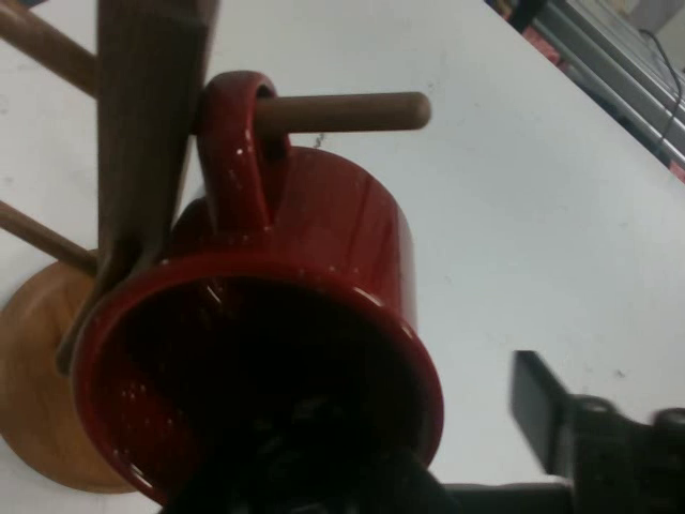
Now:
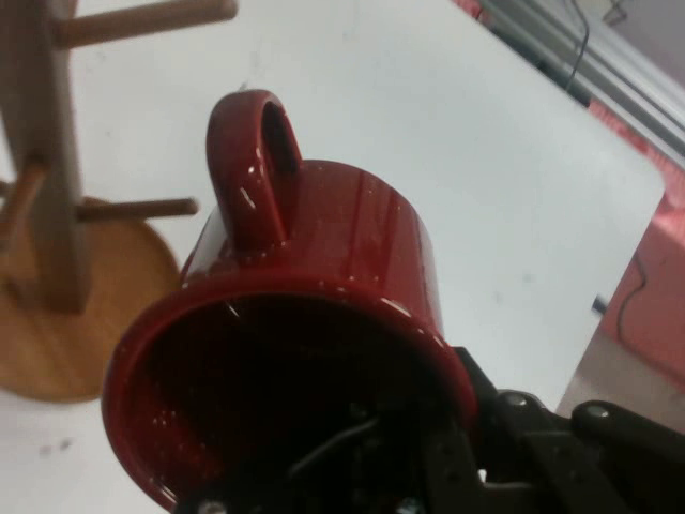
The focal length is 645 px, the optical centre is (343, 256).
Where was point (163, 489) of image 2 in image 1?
on the gripper
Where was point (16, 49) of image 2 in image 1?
[132, 136]
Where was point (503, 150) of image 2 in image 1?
[598, 222]
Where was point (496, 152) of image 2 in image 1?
[590, 224]
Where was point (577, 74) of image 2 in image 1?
[666, 140]
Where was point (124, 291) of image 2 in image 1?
hidden
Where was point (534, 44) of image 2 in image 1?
[620, 103]
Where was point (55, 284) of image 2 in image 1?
hidden
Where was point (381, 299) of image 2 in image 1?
moved
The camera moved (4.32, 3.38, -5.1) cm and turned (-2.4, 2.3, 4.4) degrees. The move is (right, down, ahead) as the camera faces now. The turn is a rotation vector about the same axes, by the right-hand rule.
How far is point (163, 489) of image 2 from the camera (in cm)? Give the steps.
Same point in image 1: it moves with the camera, so can't triangulate
Depth by eye ≈ 15.8 cm
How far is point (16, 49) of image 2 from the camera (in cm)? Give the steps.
Same point in image 1: (132, 136)
Lens distortion: small
With the camera's turn undone = (132, 136) rotated by (2.4, -2.3, -4.4) degrees = (91, 124)
Disparity in x = 91 − 16 = 75 px
Pixels from centre = 91 − 343 = -252 px
Depth = (focal length × move right − pixels from centre × move ahead) / disparity = (645 × 4.32 − (-252) × (-5.1)) / 75 = (2786.4 − 1285.2) / 75 = 1501.2 / 75 = 20.0 cm
